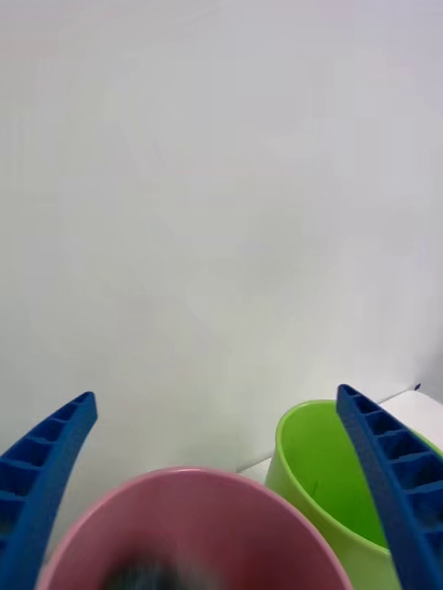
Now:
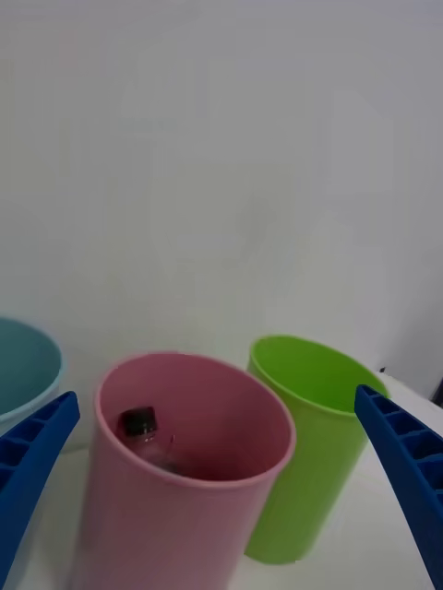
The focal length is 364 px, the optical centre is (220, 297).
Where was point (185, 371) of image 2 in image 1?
[185, 495]
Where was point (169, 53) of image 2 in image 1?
[133, 32]
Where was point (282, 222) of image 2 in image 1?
[303, 247]
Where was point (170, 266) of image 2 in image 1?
[161, 323]
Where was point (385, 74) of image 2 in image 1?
[427, 45]
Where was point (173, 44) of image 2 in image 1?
[138, 19]
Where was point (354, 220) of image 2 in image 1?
[389, 233]
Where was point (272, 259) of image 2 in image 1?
[292, 293]
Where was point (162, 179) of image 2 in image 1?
[140, 213]
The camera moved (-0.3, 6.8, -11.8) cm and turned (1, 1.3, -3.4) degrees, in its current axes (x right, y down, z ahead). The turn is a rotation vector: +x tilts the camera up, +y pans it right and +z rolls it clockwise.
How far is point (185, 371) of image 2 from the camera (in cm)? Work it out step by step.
In image 1: (185, 495)
Lens distortion: small
With the camera's turn undone = (185, 495) rotated by (-1, -1.3, 3.4) degrees = (164, 501)
Disparity in y = 501 − 371 = 130 px
Pixels from centre = 501 − 297 = 204 px
Depth = (focal length × move down − pixels from centre × move ahead) ÷ disparity = (364 × 6.8 − 204 × (-11.8)) ÷ 130 = (2475.2 − (-2407.2)) ÷ 130 = 4882.4 ÷ 130 = 37.6 cm
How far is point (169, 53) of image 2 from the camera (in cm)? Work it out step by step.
In image 1: (133, 32)
Lens distortion: small
With the camera's turn undone = (133, 32) rotated by (-1, -1.3, 3.4) degrees = (141, 35)
Disparity in x = 141 − 169 = -28 px
Pixels from centre = 141 − 220 = -79 px
Depth = (focal length × move right − pixels from centre × move ahead) ÷ disparity = (364 × (-0.3) − (-79) × (-11.8)) ÷ (-28) = (-109.2 − 932.2) ÷ (-28) = -1041.4 ÷ (-28) = 37.2 cm
